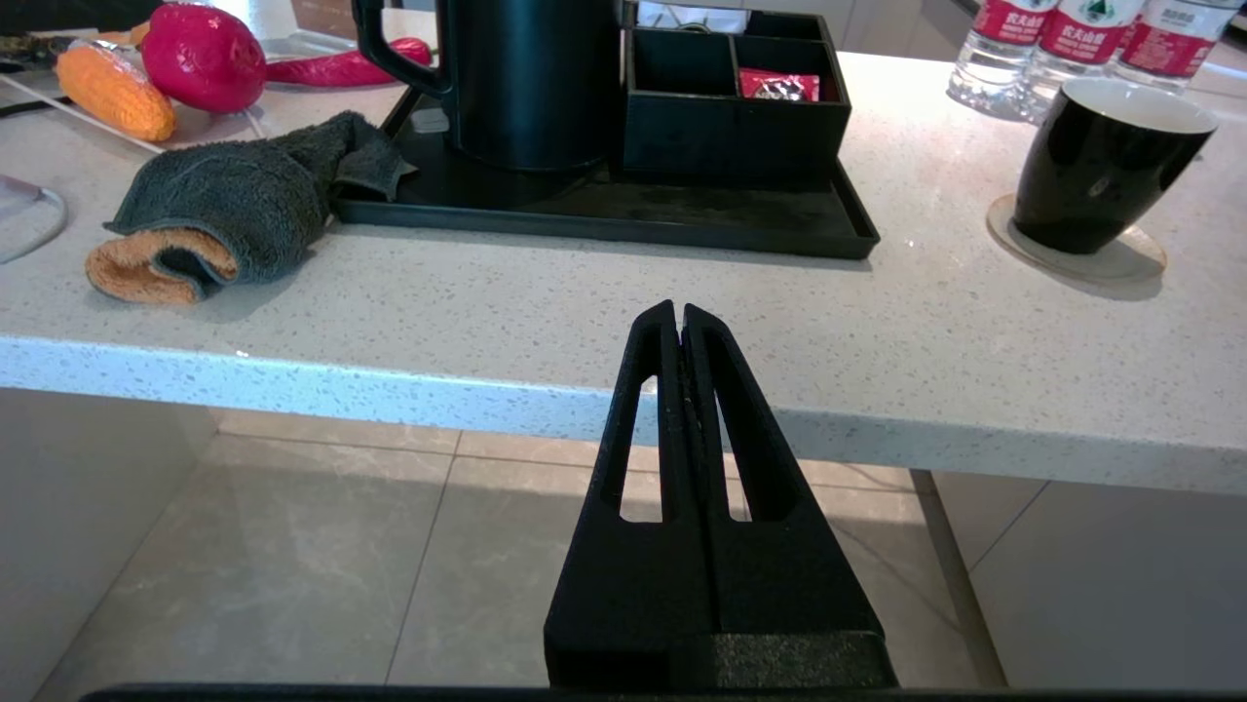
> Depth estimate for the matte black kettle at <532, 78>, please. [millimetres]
426 mm.
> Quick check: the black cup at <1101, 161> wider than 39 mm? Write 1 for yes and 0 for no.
1
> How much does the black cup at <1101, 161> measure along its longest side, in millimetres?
122 mm.
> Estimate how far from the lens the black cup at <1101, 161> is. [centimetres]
39.9 cm.
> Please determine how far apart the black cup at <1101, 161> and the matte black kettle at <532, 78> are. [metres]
0.371 m.
